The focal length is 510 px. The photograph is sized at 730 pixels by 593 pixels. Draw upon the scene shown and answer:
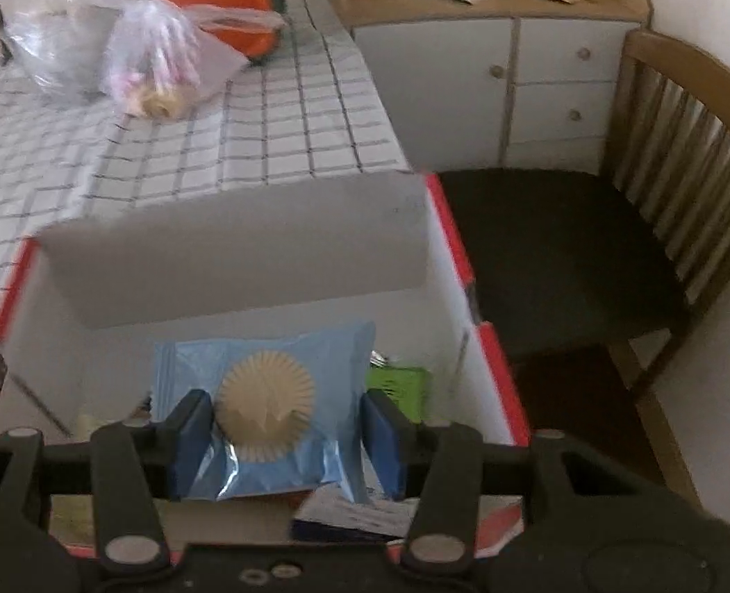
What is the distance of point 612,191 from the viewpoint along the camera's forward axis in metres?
0.970

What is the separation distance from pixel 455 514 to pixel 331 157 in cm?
48.2

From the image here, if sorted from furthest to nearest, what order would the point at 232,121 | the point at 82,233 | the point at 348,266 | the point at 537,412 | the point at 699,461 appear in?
1. the point at 537,412
2. the point at 699,461
3. the point at 232,121
4. the point at 348,266
5. the point at 82,233

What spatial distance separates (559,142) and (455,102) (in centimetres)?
25.3

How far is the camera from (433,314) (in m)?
0.365

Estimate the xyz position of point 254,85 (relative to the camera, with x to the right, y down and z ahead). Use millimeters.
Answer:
(-140, -278, 632)

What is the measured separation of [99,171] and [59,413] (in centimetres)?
31.5

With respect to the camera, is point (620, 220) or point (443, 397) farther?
point (620, 220)

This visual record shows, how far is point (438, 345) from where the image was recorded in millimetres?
356

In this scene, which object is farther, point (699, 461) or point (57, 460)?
point (699, 461)

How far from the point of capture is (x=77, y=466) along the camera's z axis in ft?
0.255

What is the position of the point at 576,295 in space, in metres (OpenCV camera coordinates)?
(0.345, 0.000, 0.791)

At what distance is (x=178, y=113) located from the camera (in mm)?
580

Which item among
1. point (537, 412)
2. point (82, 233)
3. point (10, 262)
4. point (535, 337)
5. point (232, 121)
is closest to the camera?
point (82, 233)

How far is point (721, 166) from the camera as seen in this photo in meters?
0.688

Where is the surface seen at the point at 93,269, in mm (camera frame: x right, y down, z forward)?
(-191, -18, 331)

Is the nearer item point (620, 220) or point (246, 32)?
point (246, 32)

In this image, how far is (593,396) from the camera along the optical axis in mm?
1114

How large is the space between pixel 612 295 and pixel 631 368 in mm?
420

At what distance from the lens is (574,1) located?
79.7cm

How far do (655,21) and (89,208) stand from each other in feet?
3.324

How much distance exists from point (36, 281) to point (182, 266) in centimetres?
10.4

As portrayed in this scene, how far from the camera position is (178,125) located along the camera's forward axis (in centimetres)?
58.1
